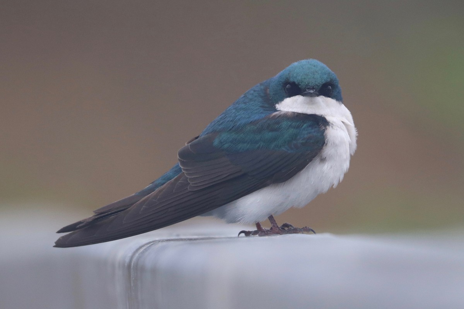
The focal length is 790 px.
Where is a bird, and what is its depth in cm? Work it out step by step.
Pixel: (244, 163)
Opposite edges: (56, 246), (346, 107)
Apparent size = √((346 - 56)² + (246 - 107)²) = 322 px
Actual size ≈ 12.3 cm
Depth = focal length · actual size / apparent size = 790 · 12.3 / 322 = 30.2 cm
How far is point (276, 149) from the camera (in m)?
0.305
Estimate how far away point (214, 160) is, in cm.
30.4
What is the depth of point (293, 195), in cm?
30.1
